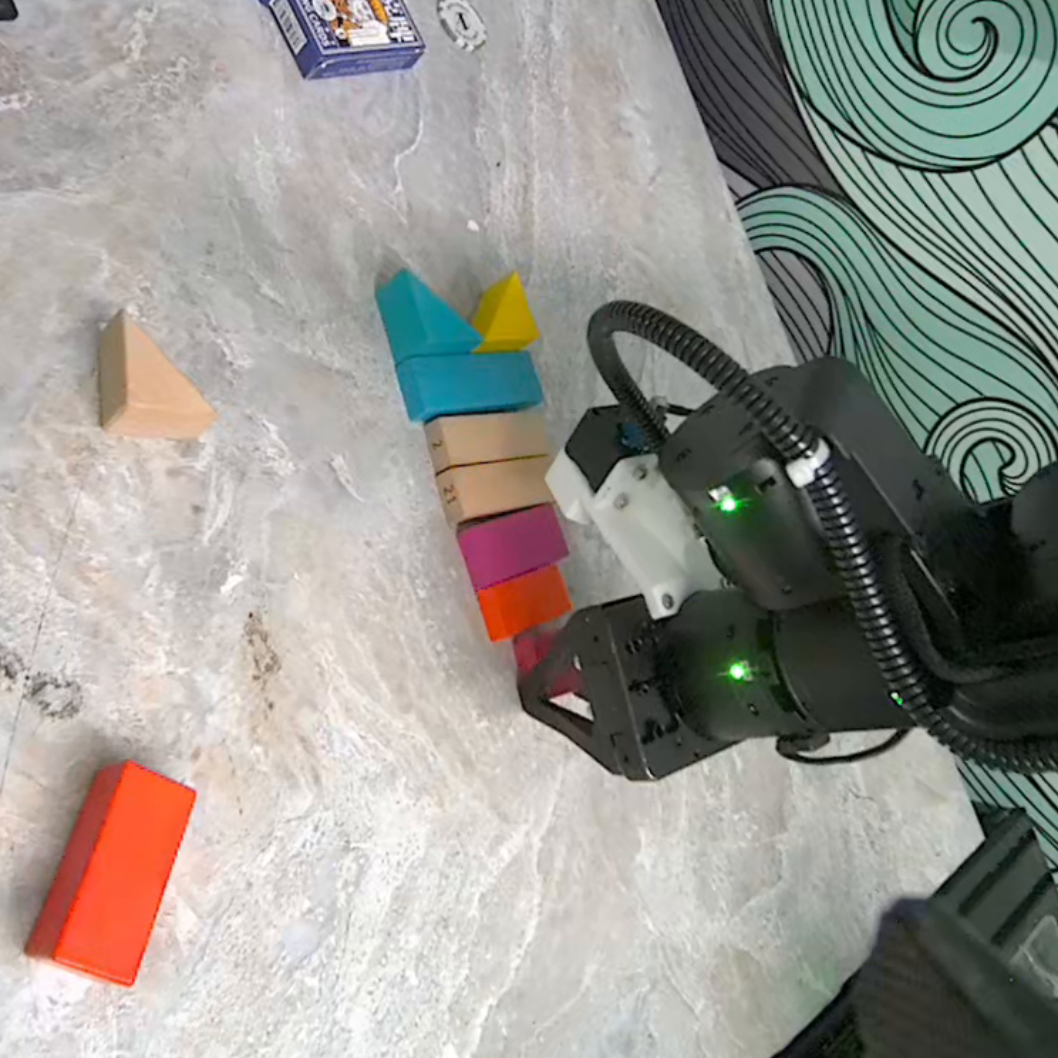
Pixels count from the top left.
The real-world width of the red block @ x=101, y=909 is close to 1.3 inches.
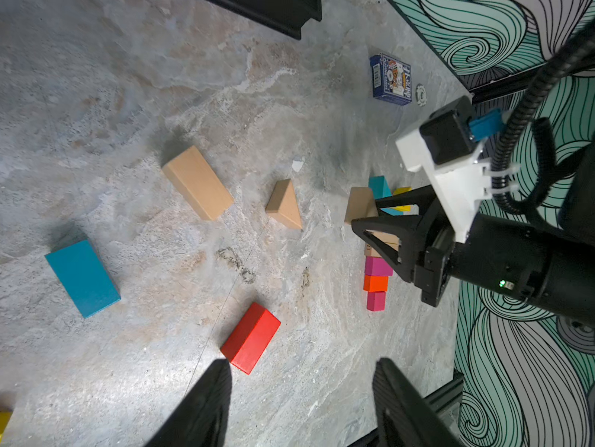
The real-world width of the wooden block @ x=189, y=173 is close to 1.3 inches.
